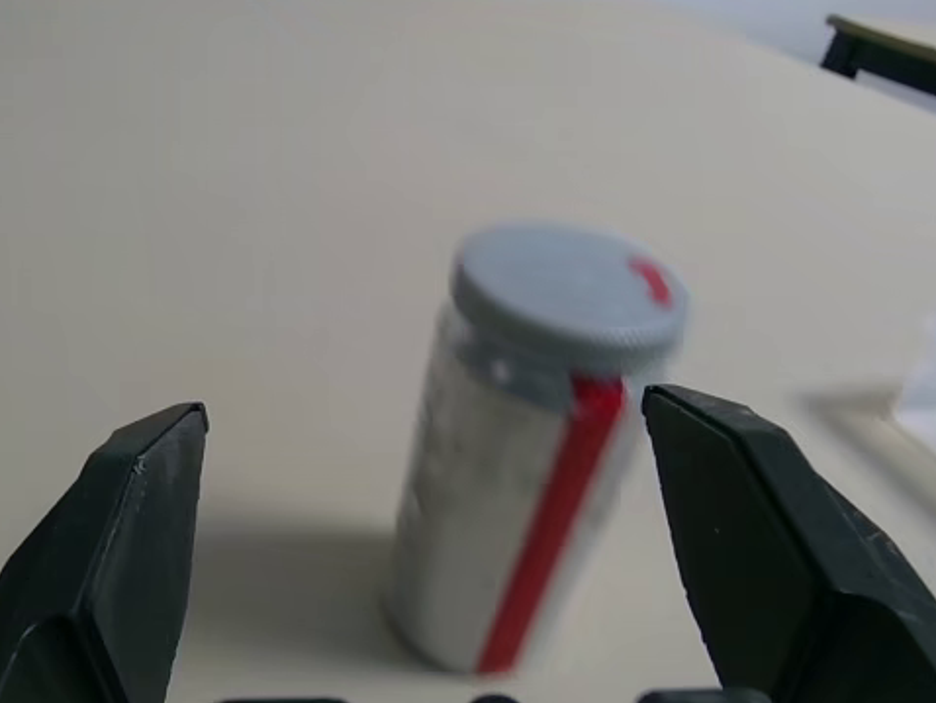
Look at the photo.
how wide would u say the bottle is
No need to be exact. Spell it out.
Five centimetres.
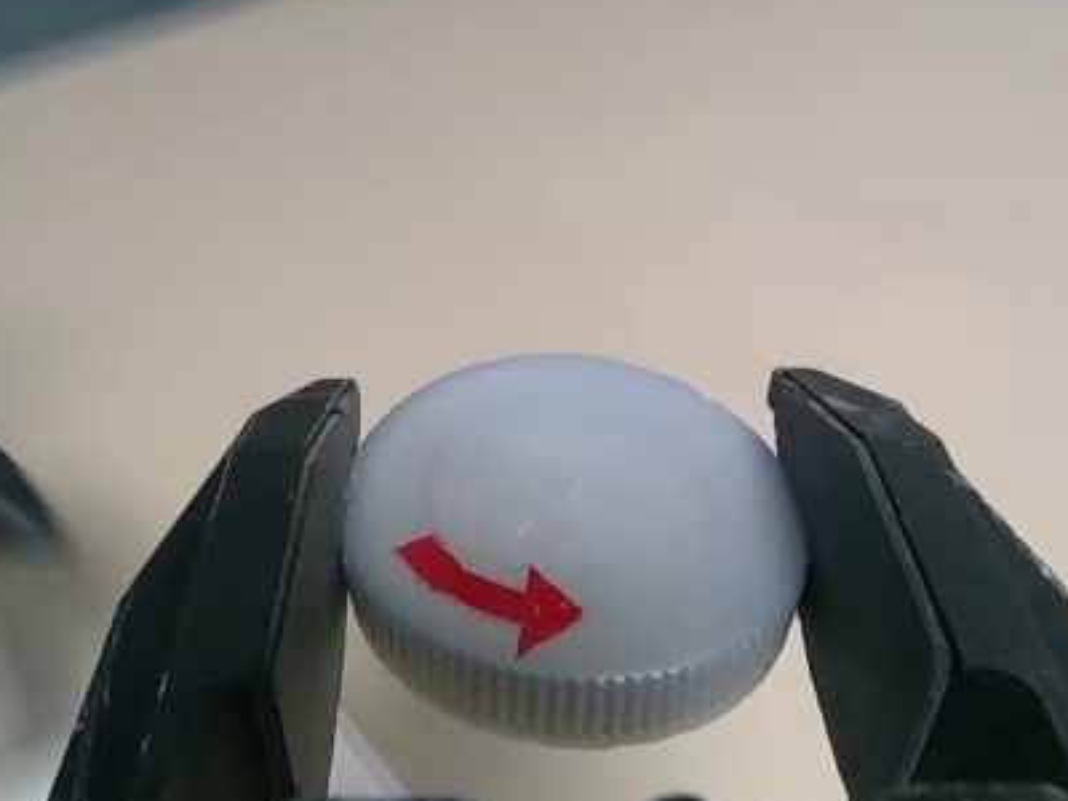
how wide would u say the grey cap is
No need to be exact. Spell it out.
Five centimetres.
